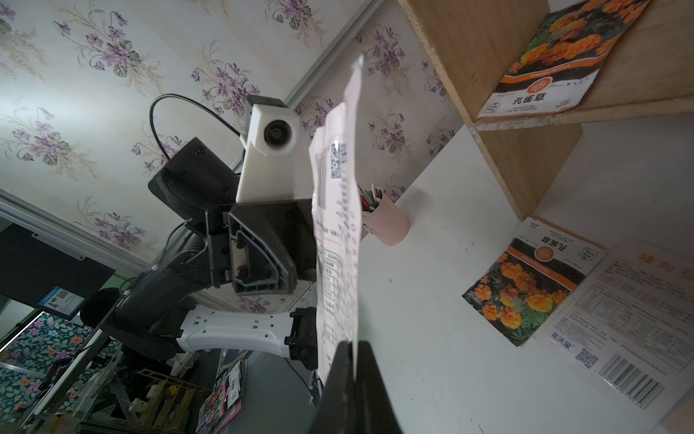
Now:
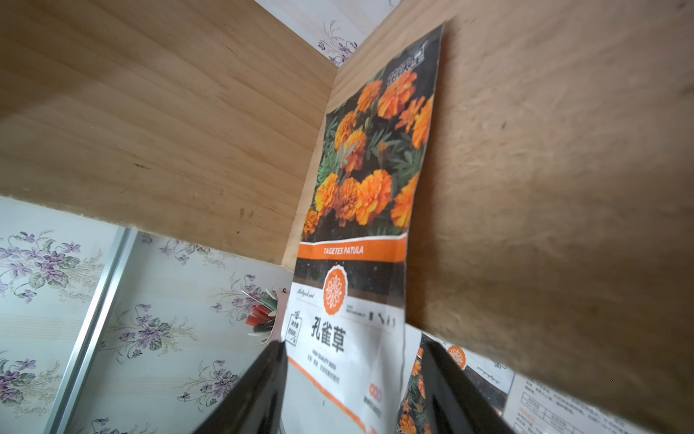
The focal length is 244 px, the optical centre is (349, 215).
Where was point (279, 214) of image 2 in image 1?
[487, 89]
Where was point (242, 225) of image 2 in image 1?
[470, 82]
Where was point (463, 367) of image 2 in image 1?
[549, 259]
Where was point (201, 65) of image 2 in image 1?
out of view
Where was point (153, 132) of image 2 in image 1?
out of view
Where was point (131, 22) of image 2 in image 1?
out of view
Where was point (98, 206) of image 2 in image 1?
[428, 23]
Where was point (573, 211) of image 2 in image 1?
out of view
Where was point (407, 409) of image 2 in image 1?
[483, 284]
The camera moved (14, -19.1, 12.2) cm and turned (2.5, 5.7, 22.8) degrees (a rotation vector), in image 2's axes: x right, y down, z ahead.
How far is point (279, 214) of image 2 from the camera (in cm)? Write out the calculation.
Same point in image 1: (487, 89)
Lens distortion: small, but non-square pixels can throw off triangulation
Estimated depth ≈ 21.8 cm
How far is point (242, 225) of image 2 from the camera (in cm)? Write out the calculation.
Same point in image 1: (470, 82)
Lens distortion: small, but non-square pixels can throw off triangulation
Estimated depth ≈ 20.1 cm
